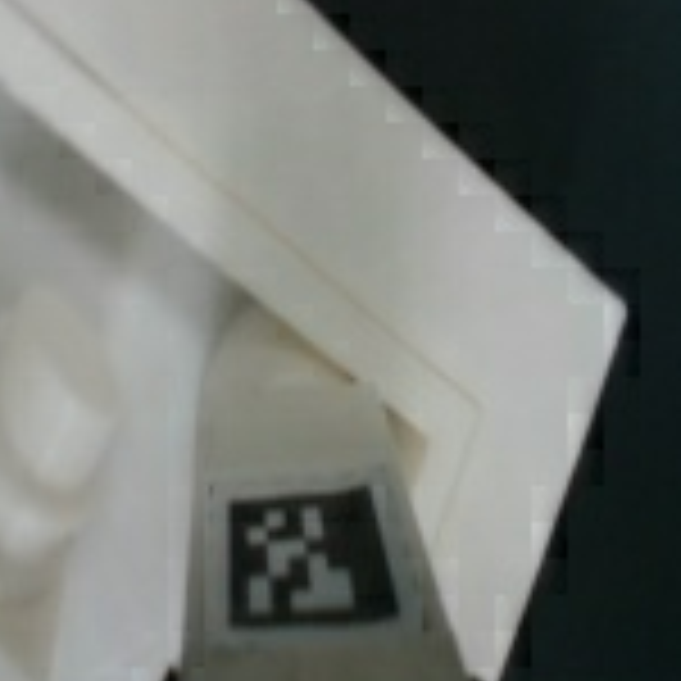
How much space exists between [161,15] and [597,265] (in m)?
0.10

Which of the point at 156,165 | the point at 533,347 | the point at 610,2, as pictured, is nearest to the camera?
the point at 156,165

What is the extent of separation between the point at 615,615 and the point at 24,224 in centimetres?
14.5

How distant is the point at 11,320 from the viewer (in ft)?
0.42

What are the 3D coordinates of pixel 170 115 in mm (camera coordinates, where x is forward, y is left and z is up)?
(112, 27, 20)

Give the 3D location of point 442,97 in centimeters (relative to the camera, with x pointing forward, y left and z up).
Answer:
(15.0, -2.1, 2.8)

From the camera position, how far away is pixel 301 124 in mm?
116

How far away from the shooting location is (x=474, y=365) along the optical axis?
131 millimetres

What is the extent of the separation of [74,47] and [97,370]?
3.8 cm

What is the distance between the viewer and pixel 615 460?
0.571 ft

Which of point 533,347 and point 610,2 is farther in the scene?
point 610,2

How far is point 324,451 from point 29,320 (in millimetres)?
59

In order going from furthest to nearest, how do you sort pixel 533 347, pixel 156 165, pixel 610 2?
pixel 610 2, pixel 533 347, pixel 156 165

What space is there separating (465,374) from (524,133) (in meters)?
0.04

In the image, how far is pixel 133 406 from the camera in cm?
14.5

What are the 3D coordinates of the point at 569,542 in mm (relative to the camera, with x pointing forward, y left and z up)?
(176, -54, -27)

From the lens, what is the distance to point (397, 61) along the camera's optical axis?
5.77 inches

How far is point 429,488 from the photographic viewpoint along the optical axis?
0.439 feet

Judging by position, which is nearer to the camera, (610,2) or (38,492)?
(38,492)

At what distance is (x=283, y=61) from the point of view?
0.11 metres

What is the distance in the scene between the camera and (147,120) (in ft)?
0.36

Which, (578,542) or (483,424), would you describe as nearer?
(483,424)
